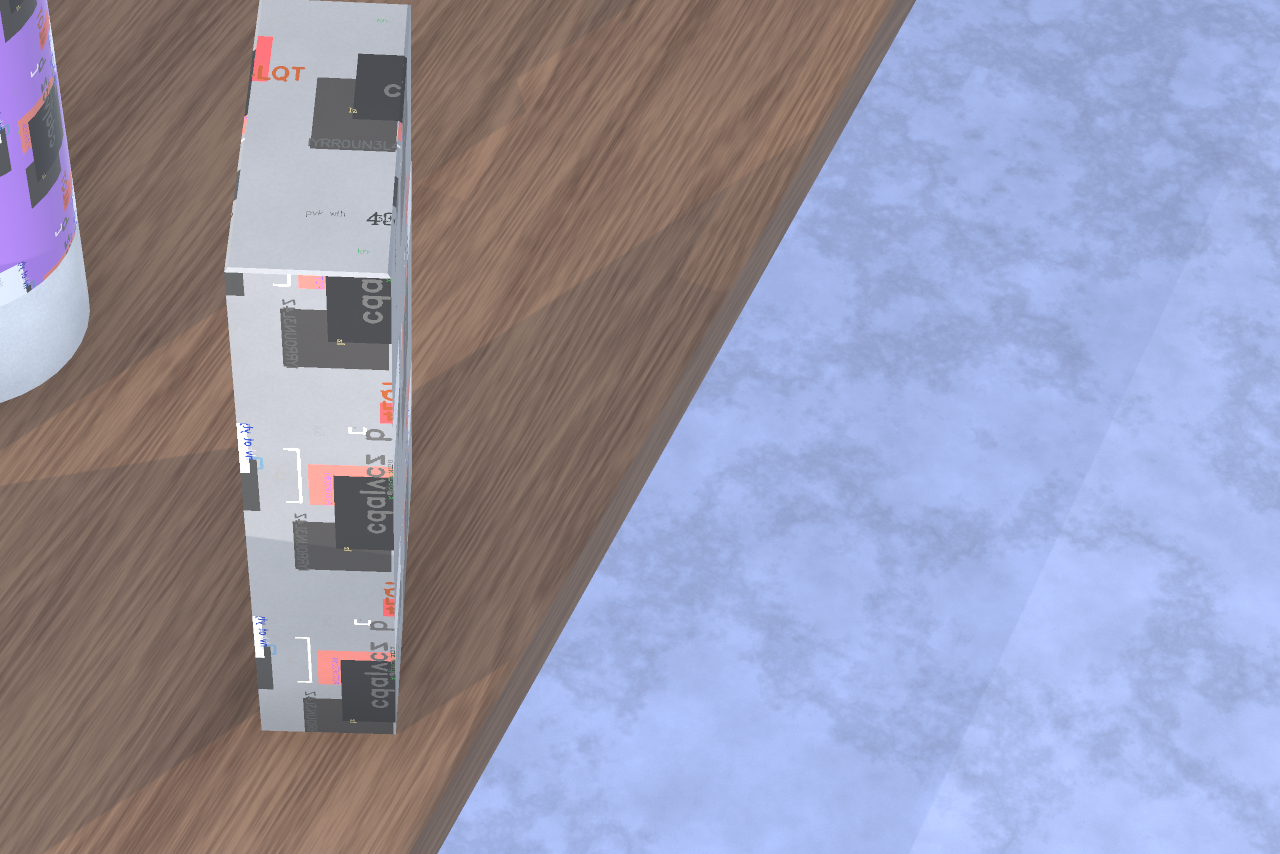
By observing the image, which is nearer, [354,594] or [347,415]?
[347,415]

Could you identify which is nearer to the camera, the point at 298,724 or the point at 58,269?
the point at 298,724

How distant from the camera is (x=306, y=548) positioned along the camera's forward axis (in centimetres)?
64.0

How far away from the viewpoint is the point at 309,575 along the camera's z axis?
2.129 ft

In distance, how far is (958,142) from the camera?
2235 mm

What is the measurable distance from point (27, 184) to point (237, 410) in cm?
15.6

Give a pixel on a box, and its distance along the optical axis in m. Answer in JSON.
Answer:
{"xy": [325, 358], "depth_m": 0.586}

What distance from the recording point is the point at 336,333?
58.0 cm

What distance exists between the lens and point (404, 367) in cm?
66.9

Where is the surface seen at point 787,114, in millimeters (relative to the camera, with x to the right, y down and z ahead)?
(50, -106, 875)

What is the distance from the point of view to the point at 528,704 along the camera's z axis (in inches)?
72.09

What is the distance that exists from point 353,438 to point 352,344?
33mm

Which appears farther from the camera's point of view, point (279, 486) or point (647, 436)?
point (647, 436)

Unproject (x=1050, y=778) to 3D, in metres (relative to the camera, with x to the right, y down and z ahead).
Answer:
(0.289, 0.248, 1.820)

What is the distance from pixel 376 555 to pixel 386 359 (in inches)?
2.90

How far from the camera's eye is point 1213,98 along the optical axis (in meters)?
2.293

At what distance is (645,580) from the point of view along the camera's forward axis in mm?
1908

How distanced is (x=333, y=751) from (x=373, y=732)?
12 millimetres
